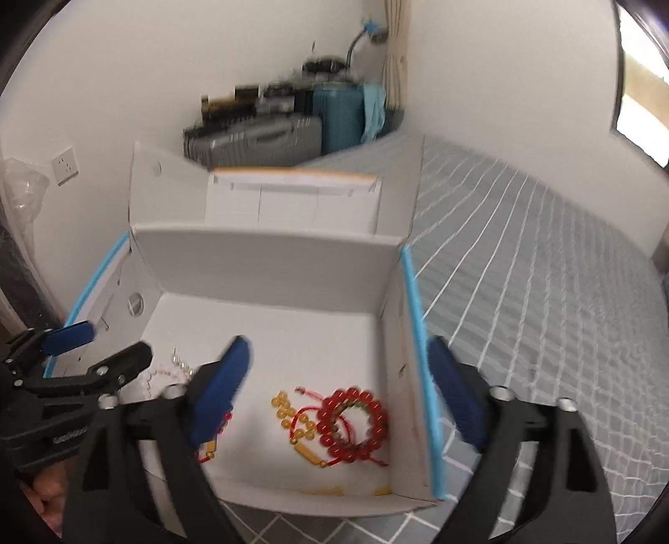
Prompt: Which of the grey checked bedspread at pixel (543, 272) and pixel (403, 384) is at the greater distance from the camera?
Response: The grey checked bedspread at pixel (543, 272)

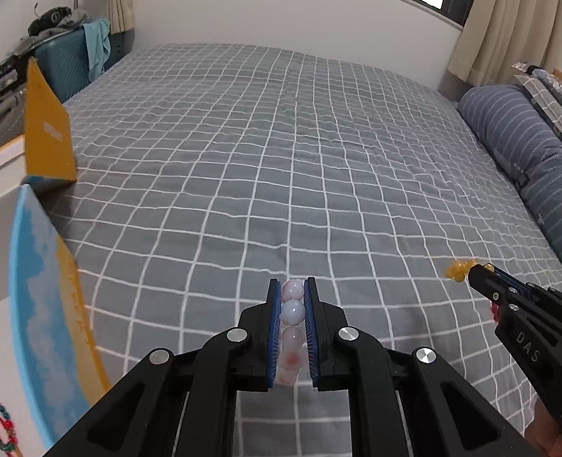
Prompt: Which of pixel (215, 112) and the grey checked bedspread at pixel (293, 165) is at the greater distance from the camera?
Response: Pixel (215, 112)

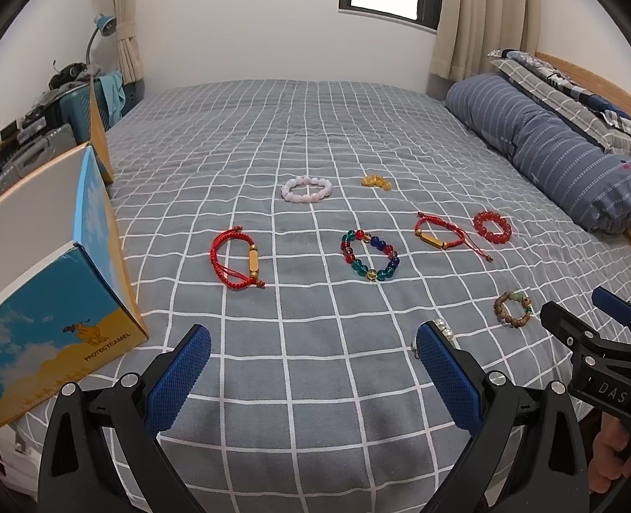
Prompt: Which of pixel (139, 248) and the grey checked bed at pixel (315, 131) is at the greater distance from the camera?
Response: The grey checked bed at pixel (315, 131)

